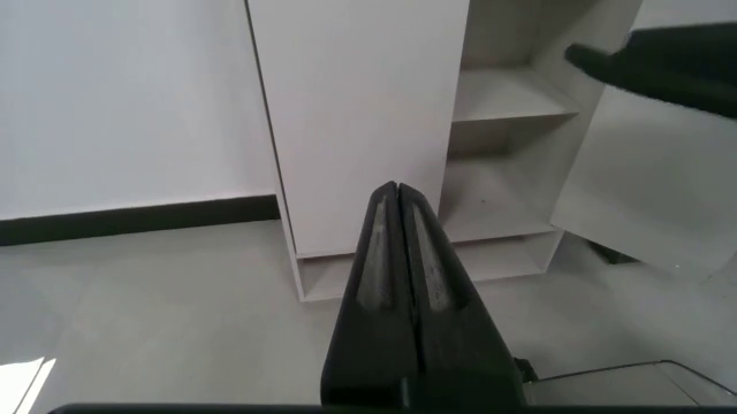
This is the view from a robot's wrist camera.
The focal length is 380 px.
Prompt: Determine whether the floor seen at x=139, y=300 is positioned at a distance of less than 1100 mm from the camera. Answer yes or no.
Response: Yes

Prompt: What's the distance to the point at x=209, y=304 from the camera position? (Unit: millimetres)
Response: 627 mm

Prompt: Say which is more distant from the camera: the point at x=252, y=273 or the point at x=665, y=213.
Response: The point at x=252, y=273

Prompt: From the floor seen at x=139, y=300, how far is the point at x=252, y=273? (Unit: millimetres)
Response: 187 mm

Prompt: What's the distance to the point at x=595, y=368 from the camera position? (Unit: millimetres)
Response: 549 mm

Prompt: what depth is the point at x=618, y=319 at
(Unit: millimetres)
Response: 614 mm

